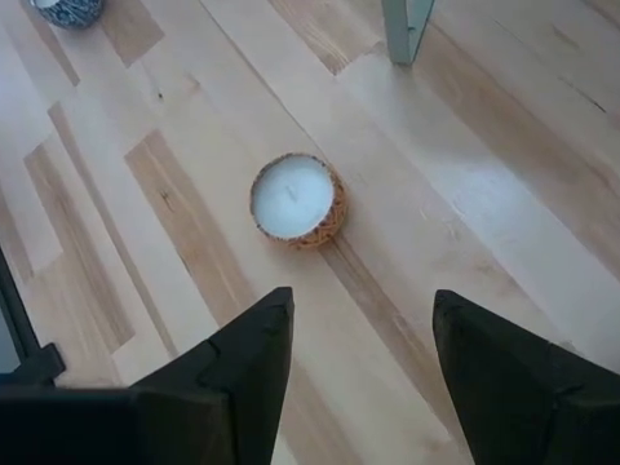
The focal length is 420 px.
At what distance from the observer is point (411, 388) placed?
0.256 m

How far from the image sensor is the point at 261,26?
354 millimetres

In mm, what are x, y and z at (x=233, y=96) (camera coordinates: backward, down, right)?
(-347, -111, -63)

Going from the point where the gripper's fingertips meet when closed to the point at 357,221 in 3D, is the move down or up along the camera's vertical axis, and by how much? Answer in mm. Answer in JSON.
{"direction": "up", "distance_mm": 27}

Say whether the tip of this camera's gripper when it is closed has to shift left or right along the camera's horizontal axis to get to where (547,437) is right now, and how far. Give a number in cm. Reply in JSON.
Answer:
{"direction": "right", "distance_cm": 2.0}

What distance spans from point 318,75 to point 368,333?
19.8 centimetres

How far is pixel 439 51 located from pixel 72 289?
344mm

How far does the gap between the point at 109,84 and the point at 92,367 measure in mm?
250

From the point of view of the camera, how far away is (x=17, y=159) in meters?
0.408

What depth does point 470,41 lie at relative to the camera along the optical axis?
0.965 feet

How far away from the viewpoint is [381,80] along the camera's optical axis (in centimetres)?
30.9

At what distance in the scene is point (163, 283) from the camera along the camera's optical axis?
1.072ft

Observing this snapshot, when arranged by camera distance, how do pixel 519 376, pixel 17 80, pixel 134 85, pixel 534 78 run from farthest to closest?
pixel 17 80 > pixel 134 85 > pixel 534 78 > pixel 519 376

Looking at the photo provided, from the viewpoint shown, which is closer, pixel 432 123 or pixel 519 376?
pixel 519 376

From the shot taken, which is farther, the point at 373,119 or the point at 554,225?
the point at 373,119

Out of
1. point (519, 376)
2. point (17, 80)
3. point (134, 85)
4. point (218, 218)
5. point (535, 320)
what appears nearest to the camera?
point (519, 376)

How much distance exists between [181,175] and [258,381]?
29.6 cm

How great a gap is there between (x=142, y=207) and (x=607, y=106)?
0.342m

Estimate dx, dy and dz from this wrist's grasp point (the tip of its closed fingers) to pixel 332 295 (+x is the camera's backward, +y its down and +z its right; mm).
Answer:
(-176, 23, 1)

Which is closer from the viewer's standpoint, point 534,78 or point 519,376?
point 519,376

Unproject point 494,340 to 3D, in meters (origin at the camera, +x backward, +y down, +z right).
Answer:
(-0.075, 0.019, 0.033)

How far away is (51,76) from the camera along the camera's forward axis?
42.1 centimetres

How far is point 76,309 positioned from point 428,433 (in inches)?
11.17

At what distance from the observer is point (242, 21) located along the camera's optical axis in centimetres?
36.2

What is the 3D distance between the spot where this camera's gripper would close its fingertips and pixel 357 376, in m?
0.176

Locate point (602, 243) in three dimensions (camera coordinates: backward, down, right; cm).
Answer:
(-24.1, 0.7, 17.3)

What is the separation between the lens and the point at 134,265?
33.9cm
